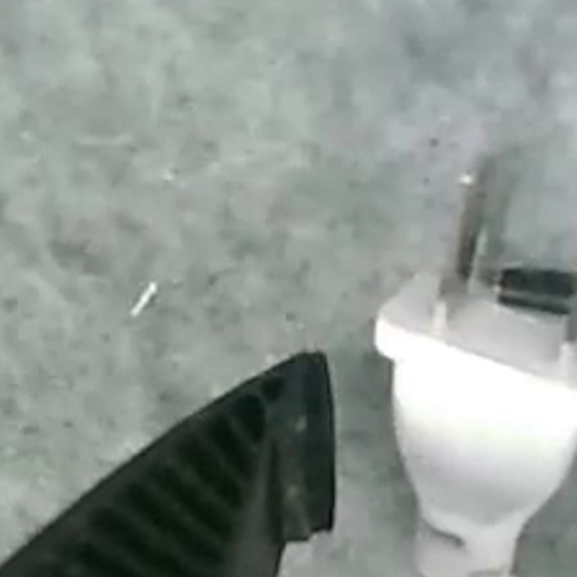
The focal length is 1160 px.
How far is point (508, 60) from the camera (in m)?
0.108
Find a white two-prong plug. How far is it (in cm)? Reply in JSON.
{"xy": [503, 390], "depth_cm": 10.8}
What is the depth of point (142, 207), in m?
0.120
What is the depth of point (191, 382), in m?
0.130
